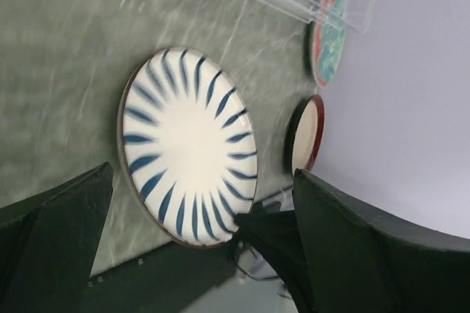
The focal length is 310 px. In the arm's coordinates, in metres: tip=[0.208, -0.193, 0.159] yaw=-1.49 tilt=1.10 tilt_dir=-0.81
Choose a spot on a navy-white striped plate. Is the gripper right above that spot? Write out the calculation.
Navy-white striped plate: at (188, 146)
Where the gripper would land: (39, 127)
Gap right in the image ≈ 0.138 m
Gap up in the image ≈ -0.046 m
Image right, in the arm's axes = (cos(yaw), sin(yaw)) = (cos(-1.49), sin(-1.49)) = (0.081, -0.997)
Image up, in the arm's axes = (-sin(yaw), cos(yaw)) = (0.997, 0.081)
Move = gap right × image right + gap up × image up = 0.138 × (0.081, -0.997) + (-0.046) × (0.997, 0.081) = (-0.035, -0.141) m
Goal = tip + move = (0.208, -0.193) + (-0.035, -0.141) = (0.173, -0.334) m
Length of the move = √((-0.035)² + (-0.141)²) = 0.145 m
Lined up (within 0.02 m)? 0.145 ≥ 0.02, so no
